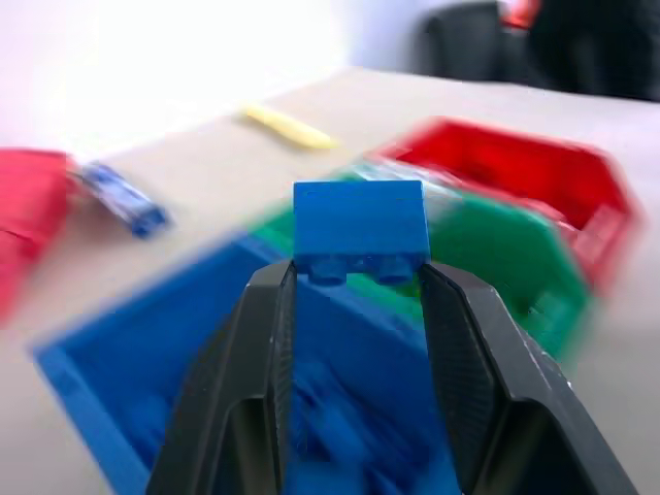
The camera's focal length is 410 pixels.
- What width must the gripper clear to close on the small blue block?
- Approximately 3.1 centimetres
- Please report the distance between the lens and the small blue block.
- Approximately 9.6 centimetres
